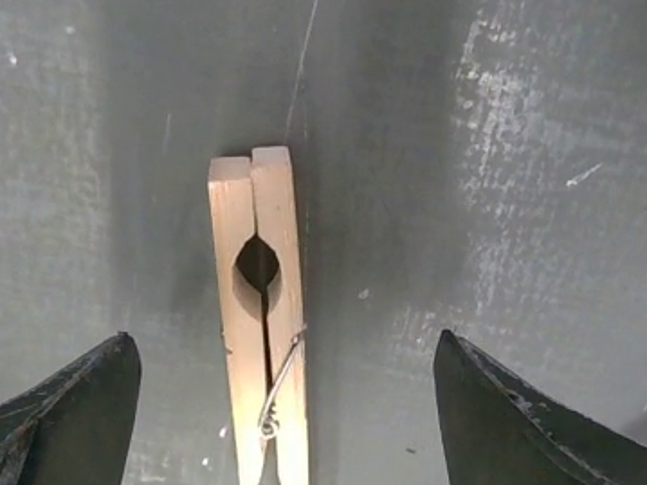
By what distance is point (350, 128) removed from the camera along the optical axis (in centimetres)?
14.4

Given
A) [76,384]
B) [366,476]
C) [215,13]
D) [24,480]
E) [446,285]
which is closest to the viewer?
[24,480]

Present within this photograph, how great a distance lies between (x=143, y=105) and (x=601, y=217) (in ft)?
0.325

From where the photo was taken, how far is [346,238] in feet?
0.506

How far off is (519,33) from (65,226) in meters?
0.101

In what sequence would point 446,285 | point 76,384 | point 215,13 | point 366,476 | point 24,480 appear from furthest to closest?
point 366,476 → point 446,285 → point 215,13 → point 76,384 → point 24,480

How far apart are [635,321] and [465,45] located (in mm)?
77

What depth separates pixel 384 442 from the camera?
17.9 cm

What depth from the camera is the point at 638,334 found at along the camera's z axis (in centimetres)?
16.7

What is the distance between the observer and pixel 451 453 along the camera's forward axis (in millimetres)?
135

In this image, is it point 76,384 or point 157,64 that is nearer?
point 76,384

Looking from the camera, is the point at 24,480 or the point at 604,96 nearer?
the point at 24,480

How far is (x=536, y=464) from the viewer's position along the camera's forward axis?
0.292ft

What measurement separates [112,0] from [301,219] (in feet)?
0.187

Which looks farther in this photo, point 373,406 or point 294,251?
point 373,406

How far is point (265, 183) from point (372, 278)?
3.8 cm

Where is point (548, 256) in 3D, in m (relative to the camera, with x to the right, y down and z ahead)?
(0.050, 0.003, 0.157)

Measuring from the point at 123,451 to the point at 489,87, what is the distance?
100mm

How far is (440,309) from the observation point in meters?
0.163

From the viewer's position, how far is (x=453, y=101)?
5.59 inches

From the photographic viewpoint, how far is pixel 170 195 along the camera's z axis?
0.149 metres

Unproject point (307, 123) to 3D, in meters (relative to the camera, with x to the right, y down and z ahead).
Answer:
(-0.003, -0.024, 0.143)

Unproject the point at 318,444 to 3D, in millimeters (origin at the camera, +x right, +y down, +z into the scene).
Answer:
(-1, 51, 179)
